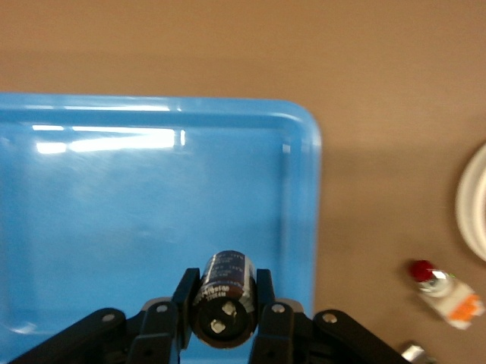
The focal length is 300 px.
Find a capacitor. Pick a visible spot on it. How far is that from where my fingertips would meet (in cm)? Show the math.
Where the fingertips would meet: at (226, 296), depth ≈ 16.4 cm
Capacitor: at (223, 311), depth ≈ 12.3 cm
Forward = object depth - fingertip depth = 12.3 - 16.4 = -4.1 cm
Right of the fingertips ≈ 0.1 cm
Down from the fingertips ≈ -0.9 cm
Distance = √(forward² + right² + down²) = √((-4.1)² + 0.1² + (-0.9)²) = 4.2 cm
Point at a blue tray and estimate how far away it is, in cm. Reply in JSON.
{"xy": [125, 189], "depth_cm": 29.2}
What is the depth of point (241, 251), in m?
0.306
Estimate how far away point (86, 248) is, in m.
0.297
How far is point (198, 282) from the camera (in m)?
0.155
